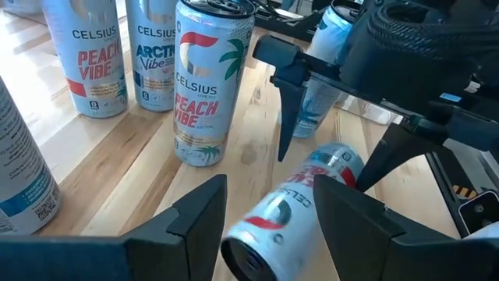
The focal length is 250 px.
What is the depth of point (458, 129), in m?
0.170
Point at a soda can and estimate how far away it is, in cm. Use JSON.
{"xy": [215, 22], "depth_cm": 16.6}
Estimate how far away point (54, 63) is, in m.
0.335
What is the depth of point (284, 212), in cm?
18.0
